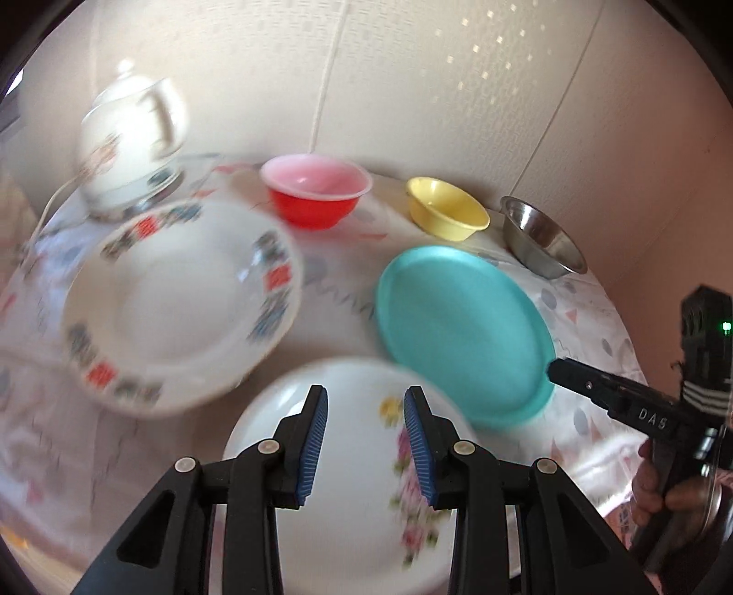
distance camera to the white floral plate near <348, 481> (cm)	14.7
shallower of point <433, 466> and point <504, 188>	point <433, 466>
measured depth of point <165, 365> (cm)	15.7
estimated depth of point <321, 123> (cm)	33.7
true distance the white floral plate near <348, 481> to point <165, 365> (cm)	14.5
